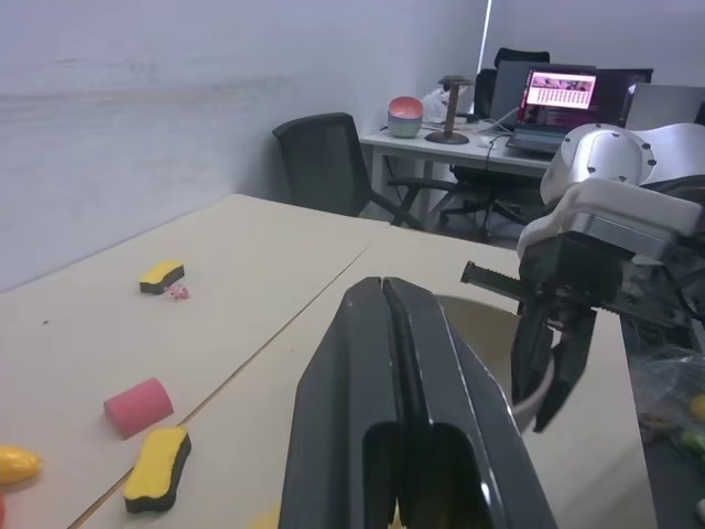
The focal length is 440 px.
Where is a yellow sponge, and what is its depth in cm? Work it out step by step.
Location: (152, 484)
Edges: (136, 463), (180, 476)
Apparent size = sqrt((180 - 136)**2 + (476 - 463)**2) = 46 px
True size ~ 3.8 cm
Distance from the camera = focal length * true size / apparent size = 440 * 3.8 / 46 = 36.3 cm
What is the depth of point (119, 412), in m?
0.392
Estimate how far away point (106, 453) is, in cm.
37.3
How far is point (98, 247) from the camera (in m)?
0.720
